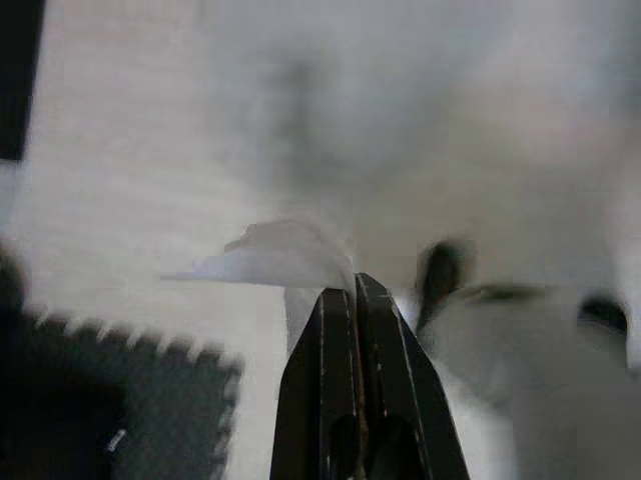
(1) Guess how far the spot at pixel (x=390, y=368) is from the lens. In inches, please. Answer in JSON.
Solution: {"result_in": 2.8}
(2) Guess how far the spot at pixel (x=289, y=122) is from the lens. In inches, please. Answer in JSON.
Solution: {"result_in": 25.1}
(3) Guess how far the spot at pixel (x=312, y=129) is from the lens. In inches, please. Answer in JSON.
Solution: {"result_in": 24.9}
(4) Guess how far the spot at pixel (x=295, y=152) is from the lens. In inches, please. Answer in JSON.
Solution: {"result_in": 25.1}
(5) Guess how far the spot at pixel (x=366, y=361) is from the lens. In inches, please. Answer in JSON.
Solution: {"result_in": 2.9}
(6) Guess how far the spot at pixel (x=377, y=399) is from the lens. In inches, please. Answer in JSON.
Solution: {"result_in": 2.7}
